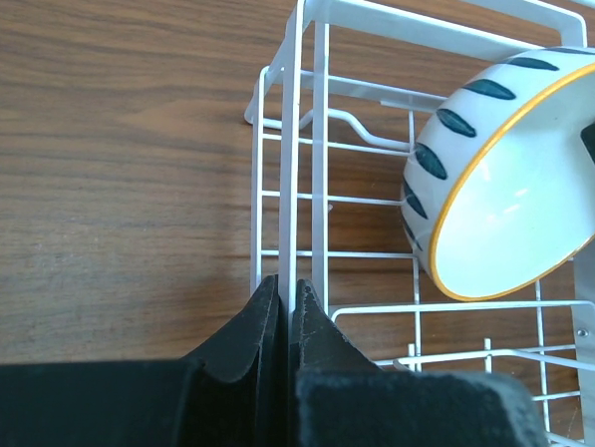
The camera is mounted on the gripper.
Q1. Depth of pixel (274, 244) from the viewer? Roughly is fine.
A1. About 22 centimetres.

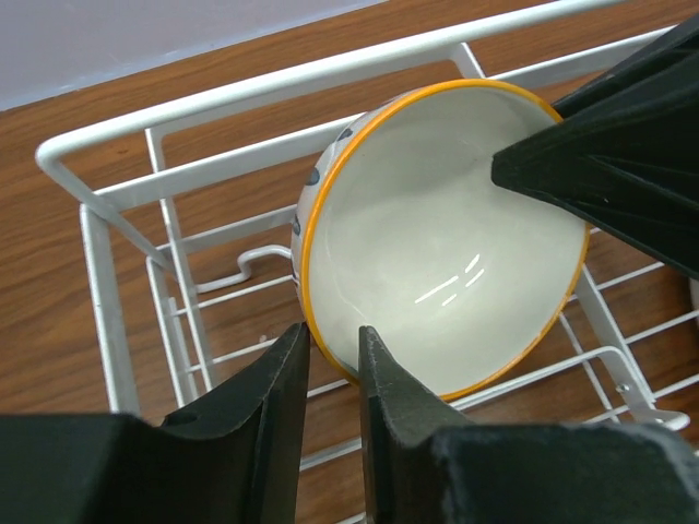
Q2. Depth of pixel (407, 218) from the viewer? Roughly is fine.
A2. About 16 centimetres.

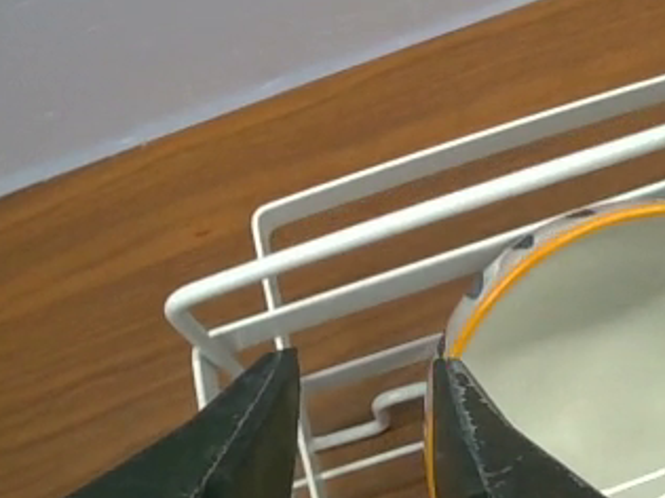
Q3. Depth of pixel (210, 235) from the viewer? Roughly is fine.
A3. About 36 centimetres.

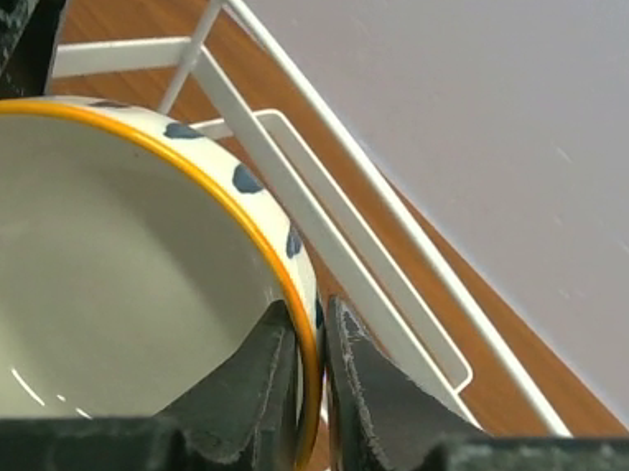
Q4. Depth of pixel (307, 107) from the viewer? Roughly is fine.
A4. About 46 centimetres.

